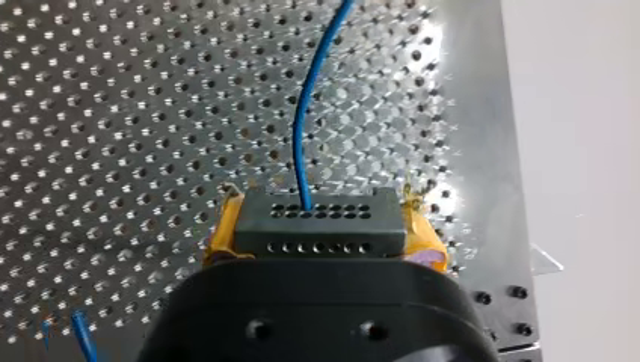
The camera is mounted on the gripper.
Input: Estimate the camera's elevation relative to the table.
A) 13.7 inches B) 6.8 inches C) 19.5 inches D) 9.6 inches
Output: A
